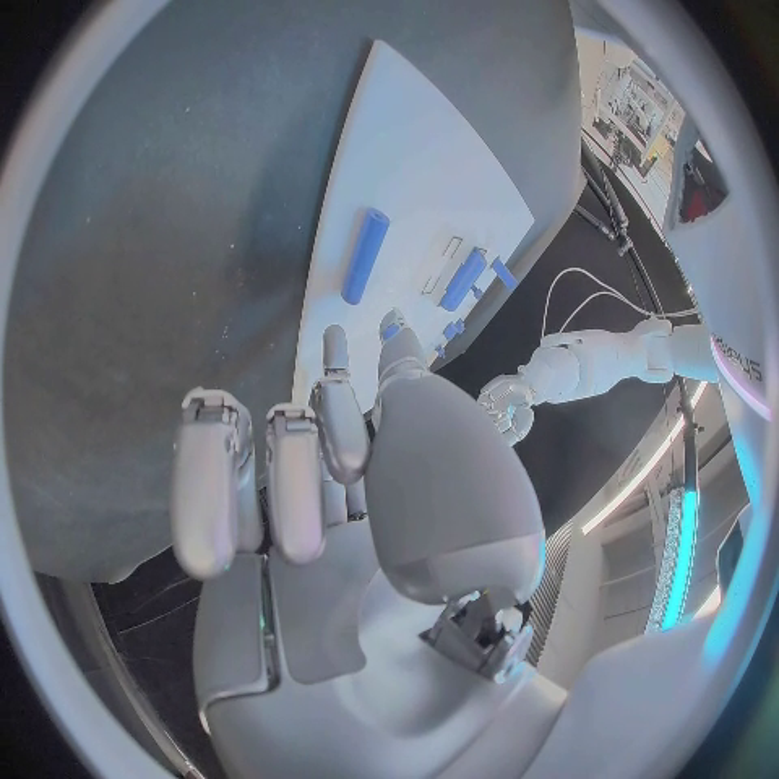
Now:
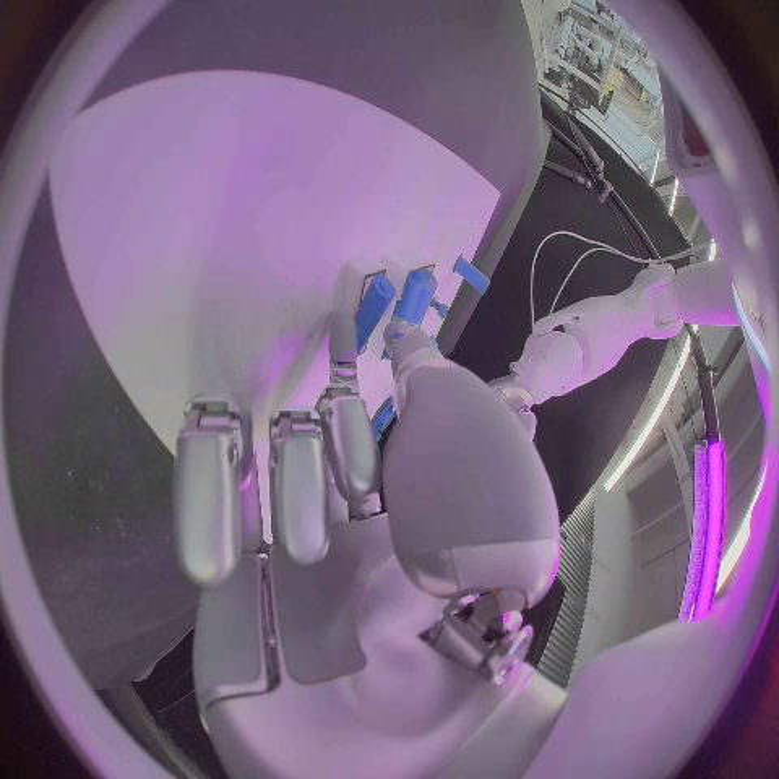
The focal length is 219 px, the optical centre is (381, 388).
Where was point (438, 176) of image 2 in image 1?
[501, 193]
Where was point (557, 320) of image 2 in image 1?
[563, 339]
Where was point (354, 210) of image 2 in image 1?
[460, 194]
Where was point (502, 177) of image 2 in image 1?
[538, 206]
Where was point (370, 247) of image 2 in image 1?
[458, 221]
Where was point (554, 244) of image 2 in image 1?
[571, 278]
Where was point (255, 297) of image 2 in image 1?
[407, 213]
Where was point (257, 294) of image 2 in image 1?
[409, 212]
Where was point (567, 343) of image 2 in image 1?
[568, 357]
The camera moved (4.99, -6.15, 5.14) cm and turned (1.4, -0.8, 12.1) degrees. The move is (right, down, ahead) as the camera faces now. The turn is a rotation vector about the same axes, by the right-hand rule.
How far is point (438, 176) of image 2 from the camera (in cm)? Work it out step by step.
In image 1: (501, 193)
Lens distortion: too large to triangulate
Depth: about 12.1 cm
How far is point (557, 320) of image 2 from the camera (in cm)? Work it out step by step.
In image 1: (563, 339)
Lens distortion: too large to triangulate
Depth: about 31.4 cm
